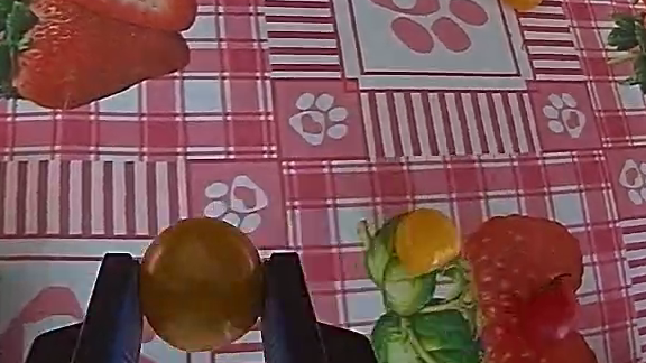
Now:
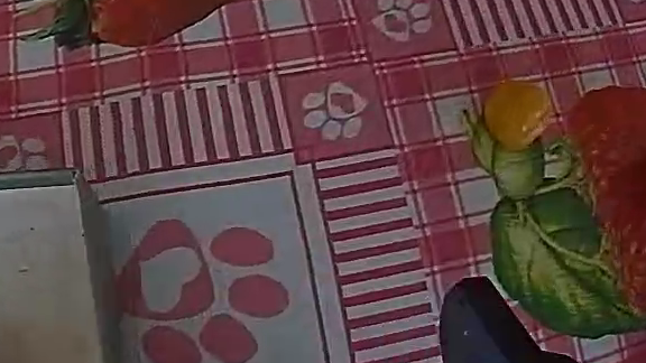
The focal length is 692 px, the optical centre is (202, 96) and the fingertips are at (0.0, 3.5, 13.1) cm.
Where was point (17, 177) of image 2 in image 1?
out of view
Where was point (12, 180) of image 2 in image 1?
out of view
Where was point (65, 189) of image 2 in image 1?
out of view
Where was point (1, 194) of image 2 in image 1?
out of view
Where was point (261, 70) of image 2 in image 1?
[171, 152]
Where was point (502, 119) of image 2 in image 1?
[407, 245]
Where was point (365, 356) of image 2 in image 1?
out of view
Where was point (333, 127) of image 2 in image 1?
[232, 219]
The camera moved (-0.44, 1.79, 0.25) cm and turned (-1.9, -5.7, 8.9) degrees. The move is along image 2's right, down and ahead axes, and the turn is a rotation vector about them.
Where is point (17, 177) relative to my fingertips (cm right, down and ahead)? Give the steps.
Match in image 1: out of view, so can't triangulate
Depth ~ 16.5 cm
Right of the camera = (x - centre x) * depth / focal length = (17 - 202) * 16.5 / 692 = -4.4 cm
Down from the camera = (y - centre y) * depth / focal length = (177 - 96) * 16.5 / 692 = 1.9 cm
From the fingertips = (right, down, depth) - fingertips = (-4.4, 1.9, 16.5) - (0.0, 3.5, 13.1) = (-4.4, -1.6, 3.4) cm
Is that point where the fingertips would close? no
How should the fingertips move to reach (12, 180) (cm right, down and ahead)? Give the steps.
Match in image 1: out of view, so can't triangulate
Depth ~ 16.6 cm
Right of the camera ~ -4.7 cm
Down from the camera ~ 2.1 cm
From the fingertips = (right, down, depth) - fingertips = (-4.7, 2.1, 16.6) - (0.0, 3.5, 13.1) = (-4.7, -1.4, 3.5) cm
Is that point where the fingertips would close? no
